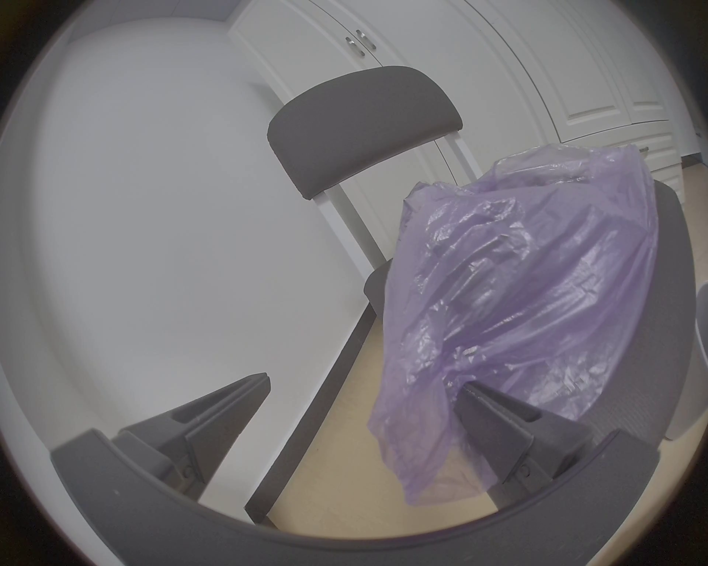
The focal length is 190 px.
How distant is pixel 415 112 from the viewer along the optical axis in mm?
281

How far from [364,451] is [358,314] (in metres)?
0.599

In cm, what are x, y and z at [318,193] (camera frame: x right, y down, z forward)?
(-6.2, -15.7, 31.0)

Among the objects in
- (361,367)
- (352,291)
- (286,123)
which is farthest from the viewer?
(352,291)

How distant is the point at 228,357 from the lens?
0.465 m

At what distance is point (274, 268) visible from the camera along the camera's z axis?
66.4cm

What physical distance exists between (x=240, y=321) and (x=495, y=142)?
3.170 ft

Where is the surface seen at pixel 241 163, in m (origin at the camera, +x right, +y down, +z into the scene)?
(-0.466, -0.497, 0.636)

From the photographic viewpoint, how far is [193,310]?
0.426 meters

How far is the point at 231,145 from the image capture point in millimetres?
597

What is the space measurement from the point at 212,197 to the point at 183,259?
0.818 feet

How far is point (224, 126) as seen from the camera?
0.558 meters

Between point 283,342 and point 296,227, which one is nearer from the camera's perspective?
point 283,342

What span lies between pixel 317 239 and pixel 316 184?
580 millimetres

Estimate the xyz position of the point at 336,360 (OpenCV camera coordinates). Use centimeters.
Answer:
(-7.6, 32.0, 75.7)

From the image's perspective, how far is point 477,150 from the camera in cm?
46.0

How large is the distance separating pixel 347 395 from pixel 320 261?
1.895 feet

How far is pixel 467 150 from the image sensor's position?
330mm

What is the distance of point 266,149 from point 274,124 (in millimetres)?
660

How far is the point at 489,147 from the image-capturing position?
0.437 meters

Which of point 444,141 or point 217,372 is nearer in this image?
point 217,372

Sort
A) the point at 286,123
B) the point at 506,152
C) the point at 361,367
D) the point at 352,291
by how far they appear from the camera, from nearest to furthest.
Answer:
the point at 286,123
the point at 506,152
the point at 361,367
the point at 352,291

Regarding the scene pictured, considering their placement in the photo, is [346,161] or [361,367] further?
[361,367]
